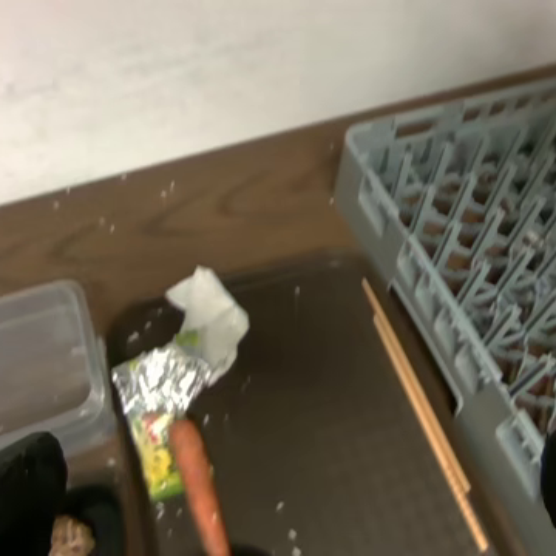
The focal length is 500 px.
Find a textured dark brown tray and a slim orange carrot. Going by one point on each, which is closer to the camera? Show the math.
Textured dark brown tray: at (315, 388), depth ≈ 50.3 cm
Slim orange carrot: at (200, 487), depth ≈ 42.7 cm
Comparison: 42.7 < 50.3
Closer to the camera: slim orange carrot
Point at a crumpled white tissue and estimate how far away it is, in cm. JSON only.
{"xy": [210, 311], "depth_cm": 53.2}
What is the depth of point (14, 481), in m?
0.079
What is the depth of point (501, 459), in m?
0.432
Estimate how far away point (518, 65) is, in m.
0.803
